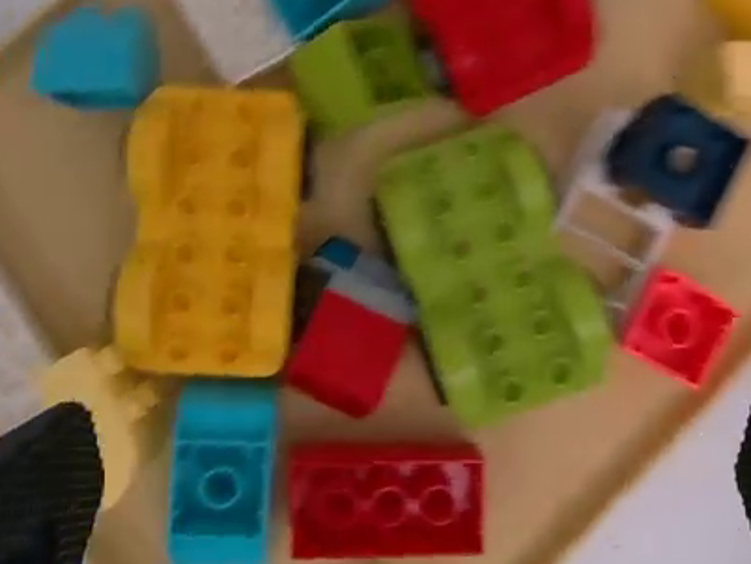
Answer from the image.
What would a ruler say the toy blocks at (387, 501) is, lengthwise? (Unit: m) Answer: Roughly 0.07 meters.
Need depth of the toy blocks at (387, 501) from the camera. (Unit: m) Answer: Roughly 0.25 meters.
